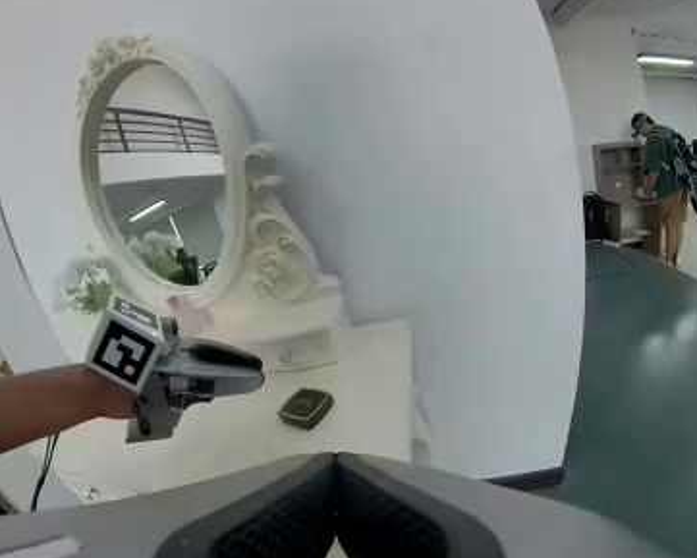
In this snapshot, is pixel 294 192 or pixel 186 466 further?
pixel 294 192

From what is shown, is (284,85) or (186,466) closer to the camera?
(186,466)

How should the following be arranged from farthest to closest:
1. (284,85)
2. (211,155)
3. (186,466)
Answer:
(211,155)
(284,85)
(186,466)

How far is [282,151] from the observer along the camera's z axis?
1.858 feet

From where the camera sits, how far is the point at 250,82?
1.721ft

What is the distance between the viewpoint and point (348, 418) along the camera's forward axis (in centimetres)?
39.4

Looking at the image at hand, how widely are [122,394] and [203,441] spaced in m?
0.230

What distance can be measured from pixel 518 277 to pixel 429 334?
238 mm

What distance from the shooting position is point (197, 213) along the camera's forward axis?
66.3 centimetres

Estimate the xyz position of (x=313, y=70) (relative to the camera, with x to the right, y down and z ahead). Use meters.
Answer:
(-0.065, -0.407, 0.508)

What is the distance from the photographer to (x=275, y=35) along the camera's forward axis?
490 mm

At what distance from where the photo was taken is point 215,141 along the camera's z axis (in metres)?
0.582

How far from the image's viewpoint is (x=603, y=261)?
7.493 feet

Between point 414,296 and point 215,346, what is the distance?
427 mm

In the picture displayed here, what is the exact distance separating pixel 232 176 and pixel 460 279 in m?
0.516

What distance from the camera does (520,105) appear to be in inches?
19.22

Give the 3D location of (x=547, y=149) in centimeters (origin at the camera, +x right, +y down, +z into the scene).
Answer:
(39.8, -26.6, 50.7)

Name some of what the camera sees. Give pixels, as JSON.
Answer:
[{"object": "oval mirror", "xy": [161, 201]}]
